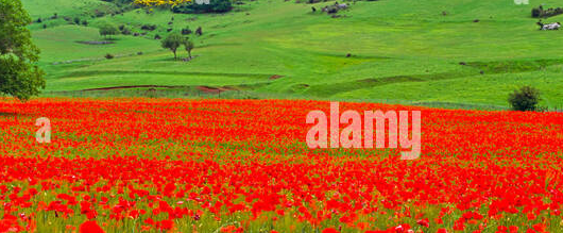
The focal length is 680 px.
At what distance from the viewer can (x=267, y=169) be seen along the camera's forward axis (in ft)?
32.2

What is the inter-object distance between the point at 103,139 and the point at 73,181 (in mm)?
15290

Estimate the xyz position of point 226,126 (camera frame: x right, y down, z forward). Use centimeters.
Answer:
(-205, 41, 2683)

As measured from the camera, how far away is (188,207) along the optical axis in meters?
5.92

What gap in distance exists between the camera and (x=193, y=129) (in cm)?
2505

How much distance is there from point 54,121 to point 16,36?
8159 mm

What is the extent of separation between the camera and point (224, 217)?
526 cm

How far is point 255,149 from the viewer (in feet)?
67.2

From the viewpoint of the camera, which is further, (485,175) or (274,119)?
(274,119)

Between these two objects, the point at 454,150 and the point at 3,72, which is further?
the point at 3,72

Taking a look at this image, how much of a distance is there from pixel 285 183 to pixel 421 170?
356 cm

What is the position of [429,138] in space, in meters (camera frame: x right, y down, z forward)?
(4.87, 0.72, 21.80)

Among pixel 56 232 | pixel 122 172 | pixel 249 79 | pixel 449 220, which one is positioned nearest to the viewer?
pixel 56 232

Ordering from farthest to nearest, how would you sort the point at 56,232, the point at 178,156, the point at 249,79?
the point at 249,79 > the point at 178,156 > the point at 56,232

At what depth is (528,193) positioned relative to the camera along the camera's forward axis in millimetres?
7082

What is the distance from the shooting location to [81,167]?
382 inches

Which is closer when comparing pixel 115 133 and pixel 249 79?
pixel 115 133

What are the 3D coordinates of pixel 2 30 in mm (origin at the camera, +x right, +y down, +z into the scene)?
(-12796, -3887, 33886)

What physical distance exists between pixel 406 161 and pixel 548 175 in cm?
518

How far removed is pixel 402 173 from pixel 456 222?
4.26m

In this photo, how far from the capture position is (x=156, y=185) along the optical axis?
7.07 m

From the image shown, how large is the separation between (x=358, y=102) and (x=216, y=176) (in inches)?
1568

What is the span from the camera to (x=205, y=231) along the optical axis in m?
4.73
